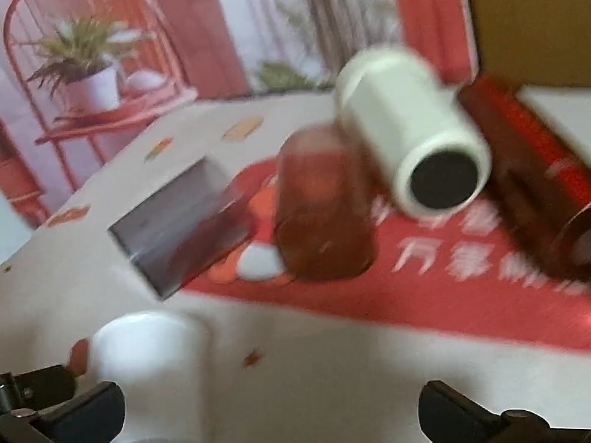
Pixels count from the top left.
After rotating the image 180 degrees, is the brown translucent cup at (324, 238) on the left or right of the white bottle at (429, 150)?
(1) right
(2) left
(1) right
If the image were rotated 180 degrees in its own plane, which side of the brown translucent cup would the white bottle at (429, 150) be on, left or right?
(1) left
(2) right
(1) left
